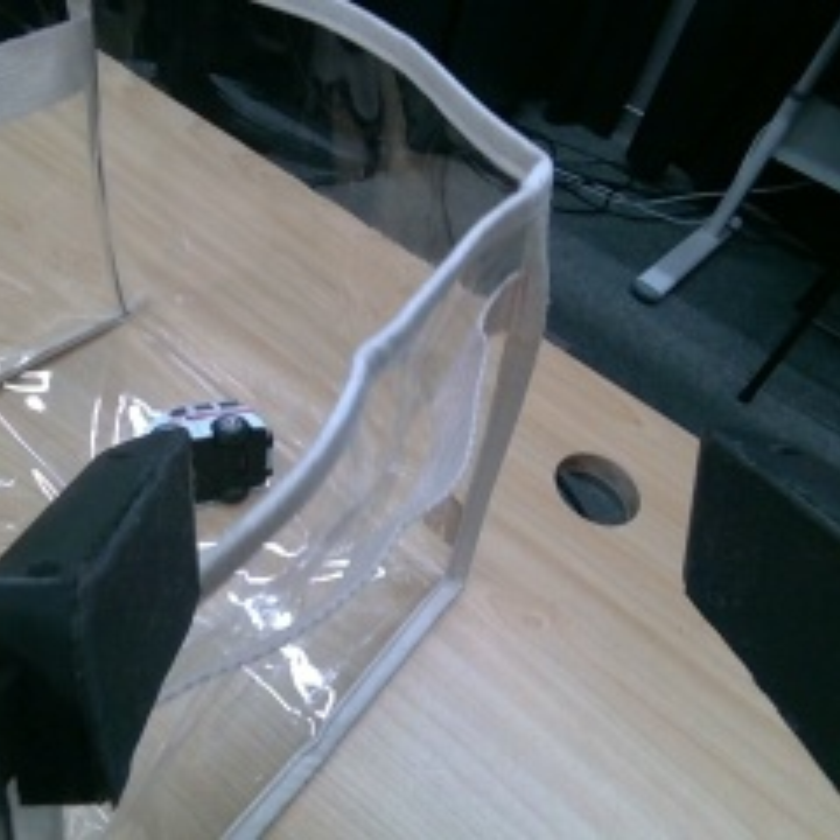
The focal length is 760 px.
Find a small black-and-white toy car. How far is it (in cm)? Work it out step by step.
Location: (225, 428)
Edges: (201, 402), (246, 489)
Span in the image = sqrt((246 - 201)**2 + (489 - 402)**2) = 98 px
Real span ~ 4.7 cm
Distance = focal length * real span / span in the image = 760 * 4.7 / 98 = 36.4 cm
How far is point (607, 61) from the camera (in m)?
2.70
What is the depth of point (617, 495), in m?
0.43
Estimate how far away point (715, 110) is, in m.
2.57
